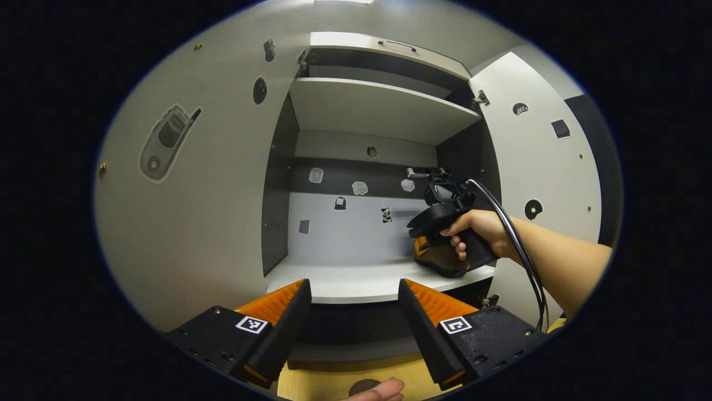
depth to the cabinet near <384, 106> - 14 inches.
true distance pixel <411, 288> to the cabinet near <384, 106> - 17 inches.
lens-to-pixel <332, 170> distance - 20 inches.
distance camera to pixel <378, 162> - 21 inches.
sensor-to-pixel <462, 127> distance - 16 inches.
